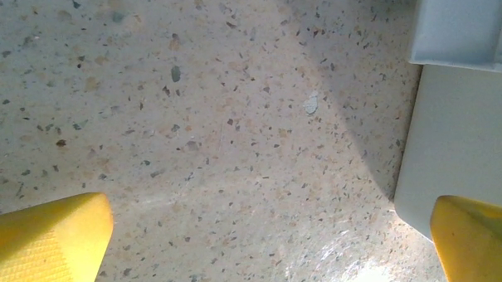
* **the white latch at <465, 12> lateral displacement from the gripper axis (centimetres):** right: 8.2
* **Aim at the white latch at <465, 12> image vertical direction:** up
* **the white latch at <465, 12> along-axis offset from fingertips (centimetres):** 7.0
